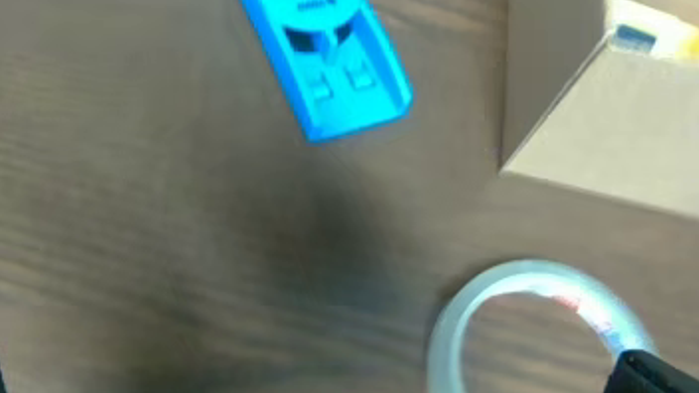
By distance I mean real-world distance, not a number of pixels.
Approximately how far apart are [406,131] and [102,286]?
15.3cm

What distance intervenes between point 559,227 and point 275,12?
164 millimetres

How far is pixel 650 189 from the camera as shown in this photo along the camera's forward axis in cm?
30.7

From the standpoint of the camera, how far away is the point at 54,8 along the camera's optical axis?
304 mm

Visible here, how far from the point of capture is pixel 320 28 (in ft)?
0.977

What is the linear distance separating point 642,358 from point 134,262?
0.677 ft

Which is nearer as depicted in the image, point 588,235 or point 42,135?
point 42,135

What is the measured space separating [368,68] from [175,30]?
9.8 cm

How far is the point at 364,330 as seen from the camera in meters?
0.263

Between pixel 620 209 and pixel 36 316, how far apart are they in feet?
0.853

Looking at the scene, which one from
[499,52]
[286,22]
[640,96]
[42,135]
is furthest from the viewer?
[499,52]

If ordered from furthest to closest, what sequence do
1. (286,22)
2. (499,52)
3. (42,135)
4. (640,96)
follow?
(499,52) → (286,22) → (42,135) → (640,96)

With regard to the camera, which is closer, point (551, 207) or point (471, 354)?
point (471, 354)

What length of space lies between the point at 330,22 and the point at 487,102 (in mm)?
90

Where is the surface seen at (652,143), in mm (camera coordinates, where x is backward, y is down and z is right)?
(-275, -22, 124)

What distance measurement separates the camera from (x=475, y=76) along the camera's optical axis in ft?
1.096

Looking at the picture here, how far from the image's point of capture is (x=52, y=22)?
300mm

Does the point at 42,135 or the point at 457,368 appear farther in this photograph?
the point at 42,135

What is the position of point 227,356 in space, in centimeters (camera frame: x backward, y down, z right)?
(-24.8, 6.1, -4.7)

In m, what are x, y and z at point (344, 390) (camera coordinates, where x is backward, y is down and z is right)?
(-0.252, 0.074, -0.002)

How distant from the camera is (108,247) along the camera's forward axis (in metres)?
0.257

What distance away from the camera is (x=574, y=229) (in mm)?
304

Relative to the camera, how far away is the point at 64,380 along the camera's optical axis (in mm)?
232
